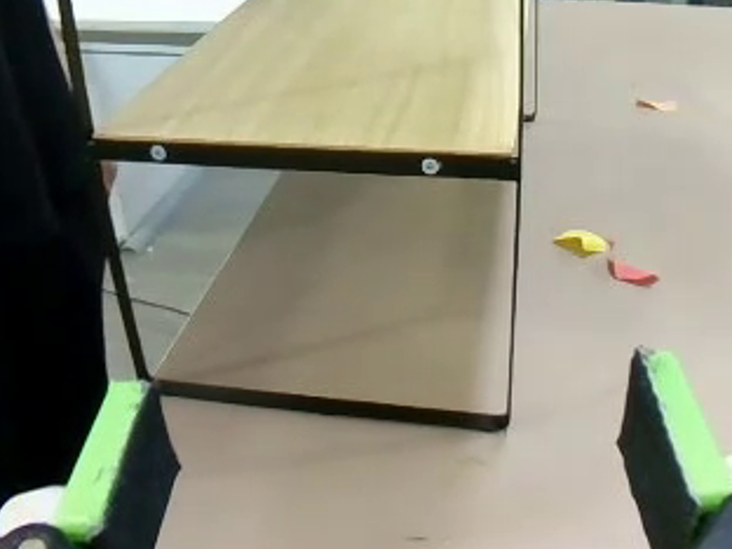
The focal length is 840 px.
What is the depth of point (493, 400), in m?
0.444
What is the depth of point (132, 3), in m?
1.322
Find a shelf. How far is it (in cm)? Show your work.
Pixel: (353, 50)
Endpoints: (185, 49), (523, 64)
Size in pixels = sqrt((523 - 185)**2 + (64 - 49)**2) = 338 px
True size ~ 19.4 cm
Depth = focal length * true size / size in pixels = 840 * 19.4 / 338 = 48.2 cm
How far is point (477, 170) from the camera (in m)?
0.354
